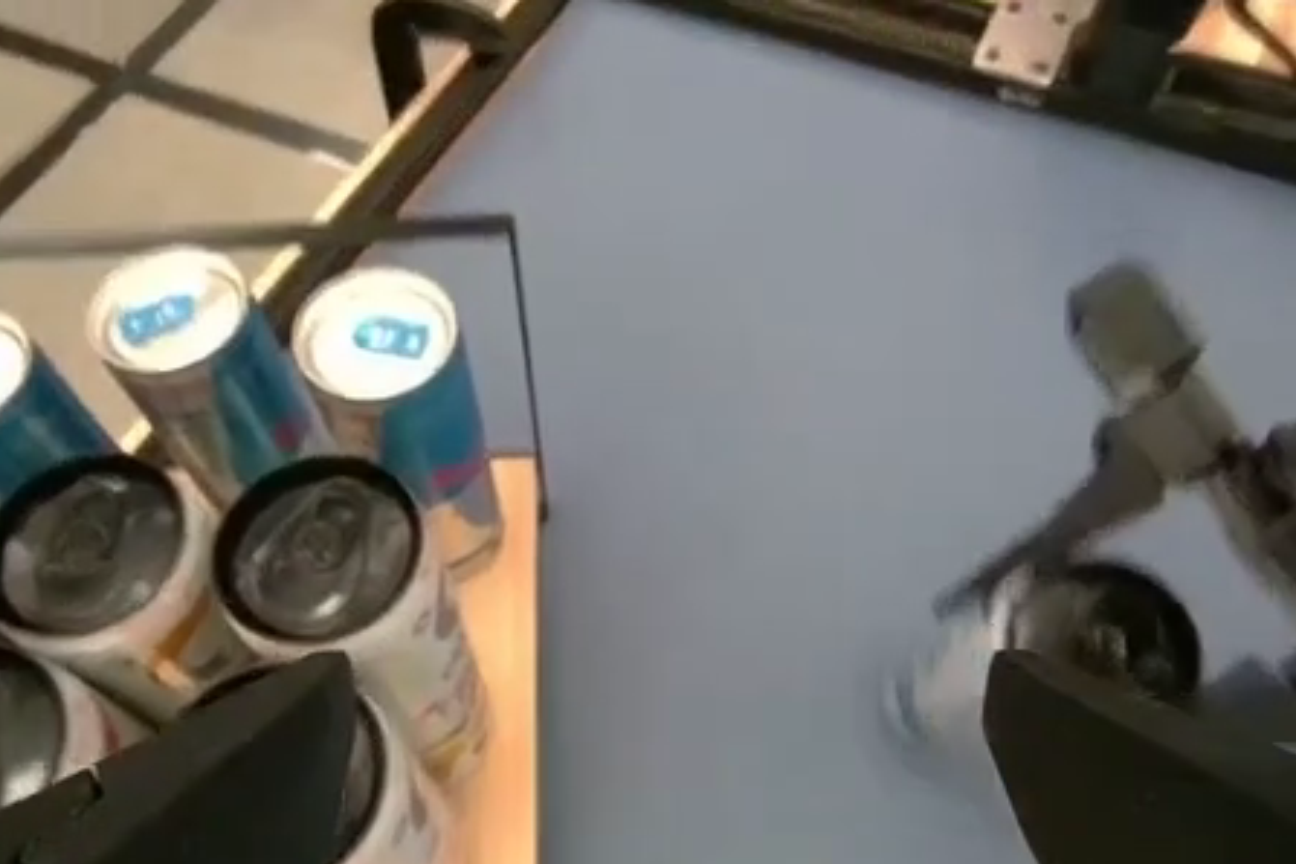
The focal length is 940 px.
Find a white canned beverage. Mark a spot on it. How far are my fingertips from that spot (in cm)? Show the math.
Where the fingertips would meet: pixel (672, 696), depth ≈ 11.0 cm
White canned beverage: pixel (97, 592), depth ≈ 23.2 cm
Forward = object depth - fingertip depth = 23.2 - 11.0 = 12.2 cm
Right of the fingertips ≈ -13.1 cm
Down from the fingertips ≈ -0.4 cm
Straight-line distance = √(forward² + right² + down²) = √(12.2² + (-13.1)² + (-0.4)²) = 17.9 cm
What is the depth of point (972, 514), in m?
0.481
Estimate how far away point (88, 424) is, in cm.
32.1
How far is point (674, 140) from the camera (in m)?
0.612
